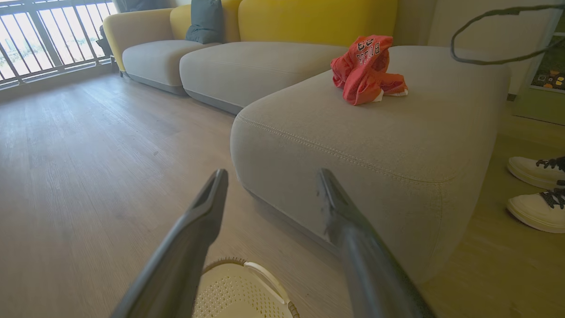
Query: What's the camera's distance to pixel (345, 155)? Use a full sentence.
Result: Pixel (345, 155) is at a depth of 41 centimeters.
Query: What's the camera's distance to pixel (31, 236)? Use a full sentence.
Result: Pixel (31, 236) is at a depth of 73 centimeters.
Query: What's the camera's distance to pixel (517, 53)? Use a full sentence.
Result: Pixel (517, 53) is at a depth of 114 centimeters.
